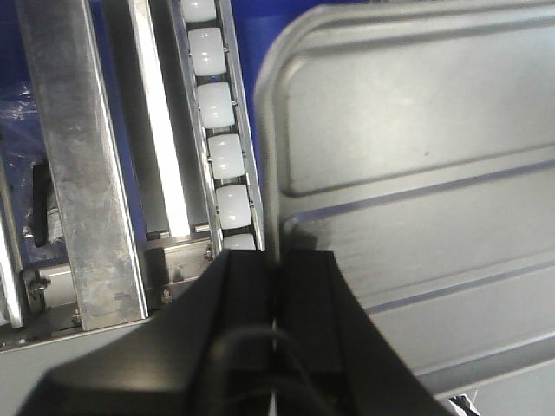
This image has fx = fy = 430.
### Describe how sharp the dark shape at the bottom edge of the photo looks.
Blurry and out of focus

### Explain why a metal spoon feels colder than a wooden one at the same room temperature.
Metal conducts heat away from your hand faster than wood does.

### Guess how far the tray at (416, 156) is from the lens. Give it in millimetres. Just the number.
129

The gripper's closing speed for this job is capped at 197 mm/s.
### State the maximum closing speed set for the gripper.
197 mm/s

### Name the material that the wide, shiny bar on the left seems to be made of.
Metal

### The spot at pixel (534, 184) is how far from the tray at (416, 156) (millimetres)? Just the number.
49

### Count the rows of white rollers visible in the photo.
One row

